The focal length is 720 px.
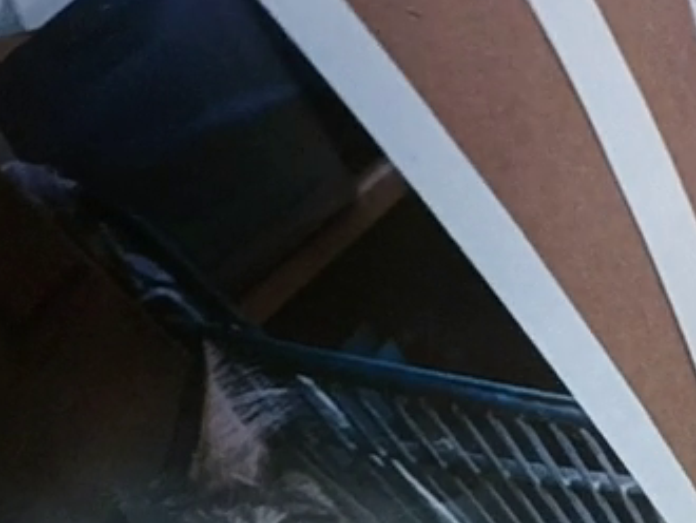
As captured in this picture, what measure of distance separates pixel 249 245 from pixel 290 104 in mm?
34

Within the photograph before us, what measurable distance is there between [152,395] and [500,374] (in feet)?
0.302

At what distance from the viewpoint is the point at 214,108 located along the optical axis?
6.15 inches

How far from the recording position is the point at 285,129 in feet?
0.536

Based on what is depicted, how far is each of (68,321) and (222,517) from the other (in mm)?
58

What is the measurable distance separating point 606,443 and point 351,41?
5.51 inches

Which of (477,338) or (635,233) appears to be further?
(635,233)

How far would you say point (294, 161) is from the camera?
16.5cm

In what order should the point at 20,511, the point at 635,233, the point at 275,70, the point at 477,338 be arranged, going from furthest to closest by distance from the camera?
the point at 635,233, the point at 477,338, the point at 275,70, the point at 20,511

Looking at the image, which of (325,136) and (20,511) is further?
(325,136)

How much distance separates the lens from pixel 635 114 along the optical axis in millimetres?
212

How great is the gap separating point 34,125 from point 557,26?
0.147 m

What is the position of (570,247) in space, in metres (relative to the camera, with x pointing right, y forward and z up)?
(0.064, 0.200, 0.004)

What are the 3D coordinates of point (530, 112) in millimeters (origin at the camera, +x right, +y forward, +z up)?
(52, 195, 41)

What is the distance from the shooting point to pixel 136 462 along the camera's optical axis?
15.1 centimetres

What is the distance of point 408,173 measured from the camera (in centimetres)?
17.6

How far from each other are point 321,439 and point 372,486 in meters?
0.019

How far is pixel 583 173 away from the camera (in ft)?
0.666

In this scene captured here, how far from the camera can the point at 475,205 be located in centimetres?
18.4

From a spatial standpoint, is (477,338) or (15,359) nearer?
(15,359)

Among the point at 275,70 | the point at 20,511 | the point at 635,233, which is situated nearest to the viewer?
the point at 20,511

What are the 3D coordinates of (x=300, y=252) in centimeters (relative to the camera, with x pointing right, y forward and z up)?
(-1.1, 16.6, 0.2)

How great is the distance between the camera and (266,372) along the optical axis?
16.3cm
